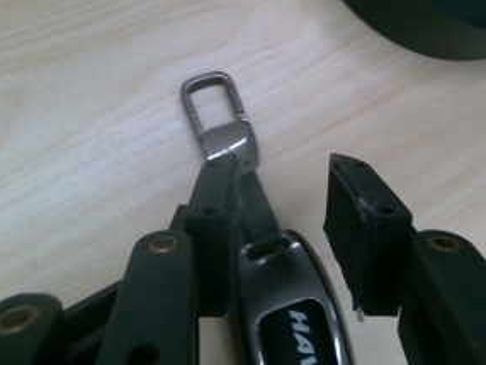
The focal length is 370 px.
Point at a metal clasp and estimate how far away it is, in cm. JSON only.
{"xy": [216, 106], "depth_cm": 14.6}
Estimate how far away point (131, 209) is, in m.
0.136
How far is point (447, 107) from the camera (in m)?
0.169
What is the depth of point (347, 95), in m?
0.159
